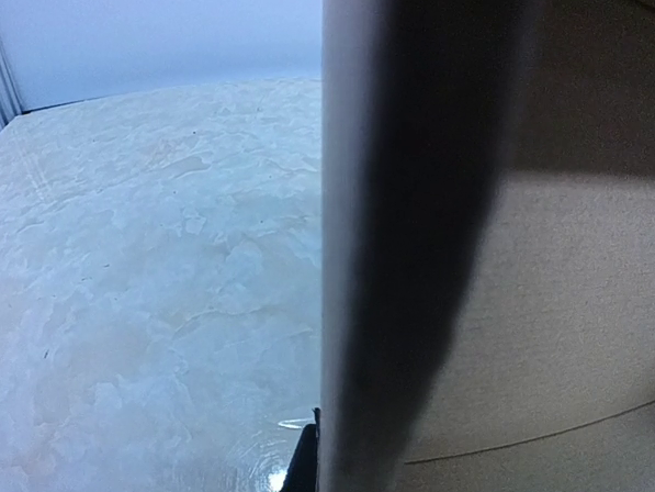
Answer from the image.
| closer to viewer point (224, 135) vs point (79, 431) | point (79, 431) |
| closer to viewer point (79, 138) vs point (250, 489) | point (250, 489) |
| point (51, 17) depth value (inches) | 14.5 |
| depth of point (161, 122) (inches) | 14.5 |
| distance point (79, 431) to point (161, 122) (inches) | 12.4 |
